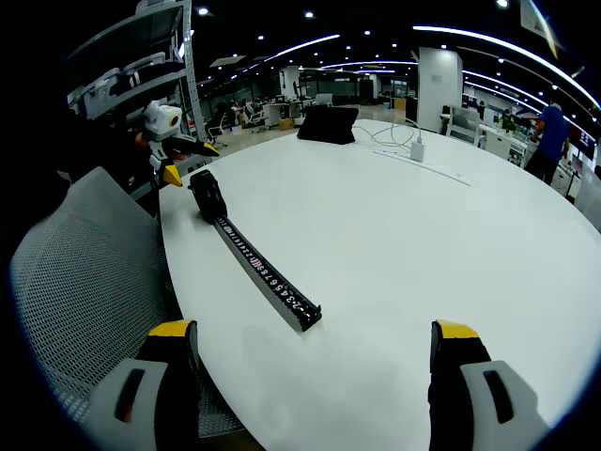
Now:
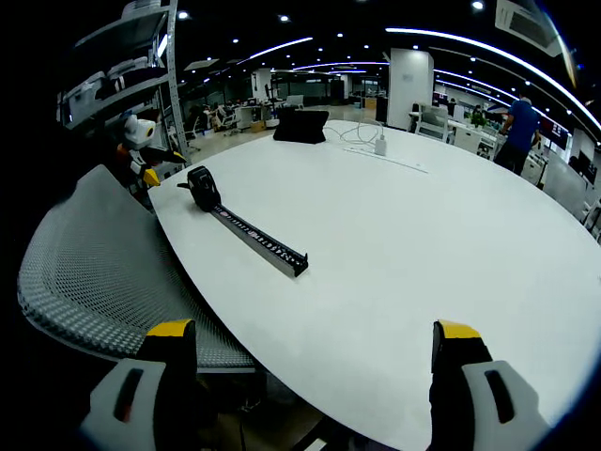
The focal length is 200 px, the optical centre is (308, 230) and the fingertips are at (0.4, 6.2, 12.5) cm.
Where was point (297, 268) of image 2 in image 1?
[306, 321]
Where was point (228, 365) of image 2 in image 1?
[208, 428]
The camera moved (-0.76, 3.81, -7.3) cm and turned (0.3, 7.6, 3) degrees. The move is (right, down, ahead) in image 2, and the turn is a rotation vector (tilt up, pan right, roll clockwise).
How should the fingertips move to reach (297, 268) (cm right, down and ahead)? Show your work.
In image 1: (306, 321)
Lens distortion: too large to triangulate
Estimated depth ≈ 24.2 cm
Right of the camera = (x − centre x) × depth / focal length = (297 − 308) × 24.2 / 200 = -1.3 cm
Down from the camera = (y − centre y) × depth / focal length = (268 − 230) × 24.2 / 200 = 4.6 cm
Offset = (right, down, depth) − fingertips = (-1.3, 4.6, 24.2) − (0.4, 6.2, 12.5) = (-1.7, -1.6, 11.7) cm
Between the fingers? no
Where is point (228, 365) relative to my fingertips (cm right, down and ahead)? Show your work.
In image 1: (208, 428)
Lens distortion: too large to triangulate
Estimated depth ≈ 14.0 cm
Right of the camera ≈ -7.2 cm
Down from the camera ≈ 12.1 cm
Offset = (right, down, depth) − fingertips = (-7.2, 12.1, 14.0) − (0.4, 6.2, 12.5) = (-7.6, 5.9, 1.5) cm
Between the fingers? no
